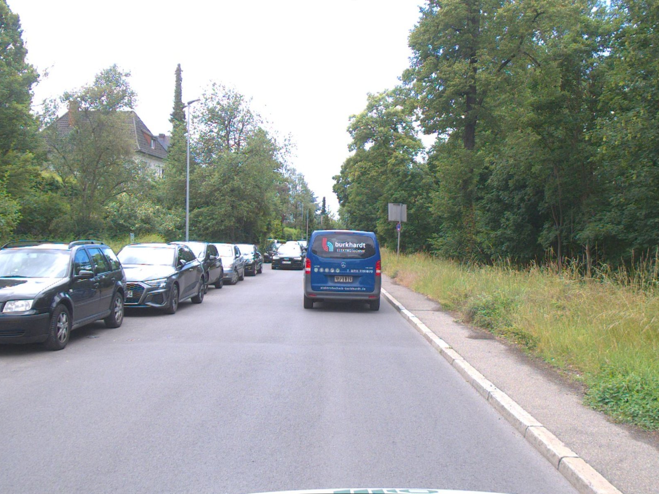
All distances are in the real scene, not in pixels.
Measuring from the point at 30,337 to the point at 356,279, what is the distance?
303 inches

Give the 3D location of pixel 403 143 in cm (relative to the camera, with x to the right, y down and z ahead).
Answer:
(632, -848, 5686)

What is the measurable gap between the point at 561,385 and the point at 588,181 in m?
25.3

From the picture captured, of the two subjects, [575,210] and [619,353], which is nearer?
[619,353]

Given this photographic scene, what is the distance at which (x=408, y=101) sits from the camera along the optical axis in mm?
27280

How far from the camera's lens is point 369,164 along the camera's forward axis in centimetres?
5778

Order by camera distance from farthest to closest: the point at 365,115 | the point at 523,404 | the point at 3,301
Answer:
1. the point at 365,115
2. the point at 3,301
3. the point at 523,404

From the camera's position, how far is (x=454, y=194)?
94.6ft

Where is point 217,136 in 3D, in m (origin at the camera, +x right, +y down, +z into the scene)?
(-8.75, -8.22, 52.28)

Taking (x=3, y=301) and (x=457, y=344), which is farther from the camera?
(x=457, y=344)

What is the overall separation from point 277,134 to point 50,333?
4779 cm

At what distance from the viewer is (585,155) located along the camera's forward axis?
28.6 meters

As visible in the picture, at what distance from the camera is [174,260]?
49.9 feet

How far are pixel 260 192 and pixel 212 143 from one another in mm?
5237

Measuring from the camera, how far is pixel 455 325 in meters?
12.7

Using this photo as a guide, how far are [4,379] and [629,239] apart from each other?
2582cm

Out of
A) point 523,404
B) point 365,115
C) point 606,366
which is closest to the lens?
point 523,404

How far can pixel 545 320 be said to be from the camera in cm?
1017

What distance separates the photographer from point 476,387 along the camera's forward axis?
7332mm

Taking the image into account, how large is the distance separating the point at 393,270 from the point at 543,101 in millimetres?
10088

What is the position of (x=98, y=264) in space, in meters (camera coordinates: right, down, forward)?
(-4.04, 0.28, 11.79)

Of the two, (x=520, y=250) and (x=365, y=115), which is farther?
(x=365, y=115)

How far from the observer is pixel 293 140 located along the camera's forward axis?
54137 millimetres
